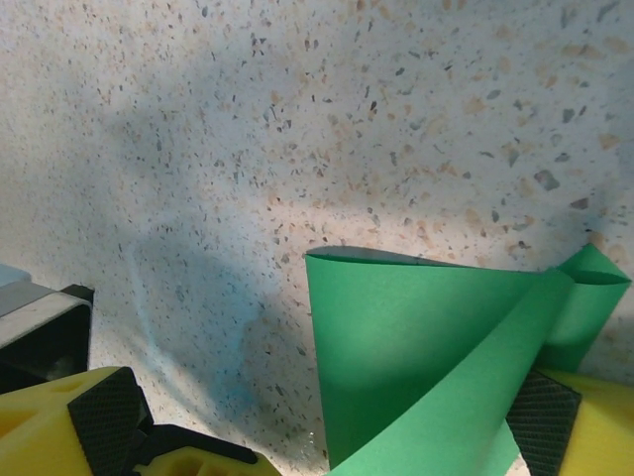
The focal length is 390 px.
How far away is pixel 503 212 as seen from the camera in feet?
0.281

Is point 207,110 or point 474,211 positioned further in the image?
point 207,110

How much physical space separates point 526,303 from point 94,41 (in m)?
0.220

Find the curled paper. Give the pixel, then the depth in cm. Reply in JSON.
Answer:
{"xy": [416, 347], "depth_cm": 10.5}

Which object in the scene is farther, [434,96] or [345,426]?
[345,426]

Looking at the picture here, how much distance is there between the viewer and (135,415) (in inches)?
3.60

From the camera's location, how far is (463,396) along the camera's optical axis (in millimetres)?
86

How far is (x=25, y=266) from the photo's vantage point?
0.410m

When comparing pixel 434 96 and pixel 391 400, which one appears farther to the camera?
pixel 391 400

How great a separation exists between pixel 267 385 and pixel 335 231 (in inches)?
3.19

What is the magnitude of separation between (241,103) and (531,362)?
0.114m

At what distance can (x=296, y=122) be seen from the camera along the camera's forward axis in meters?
0.118

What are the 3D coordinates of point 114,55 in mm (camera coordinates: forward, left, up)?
(180, 96, 88)

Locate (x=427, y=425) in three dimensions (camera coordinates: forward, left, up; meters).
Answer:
(0.091, -0.026, -0.043)

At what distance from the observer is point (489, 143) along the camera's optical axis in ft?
0.276

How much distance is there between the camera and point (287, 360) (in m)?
0.149

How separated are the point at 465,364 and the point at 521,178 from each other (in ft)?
0.137

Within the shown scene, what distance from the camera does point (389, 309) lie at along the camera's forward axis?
0.108 meters
